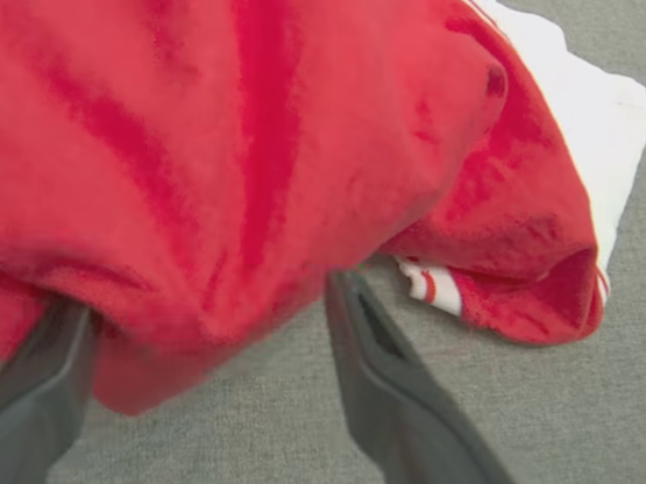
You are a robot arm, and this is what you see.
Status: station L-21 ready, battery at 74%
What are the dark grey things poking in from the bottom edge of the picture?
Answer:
Gripper fingers
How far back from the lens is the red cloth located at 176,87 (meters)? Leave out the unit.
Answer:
0.113
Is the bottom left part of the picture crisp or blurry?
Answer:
Blurry
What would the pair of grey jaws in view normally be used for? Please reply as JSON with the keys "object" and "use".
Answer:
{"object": "gripper jaws", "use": "grasping and holding objects"}
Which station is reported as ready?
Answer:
L-21
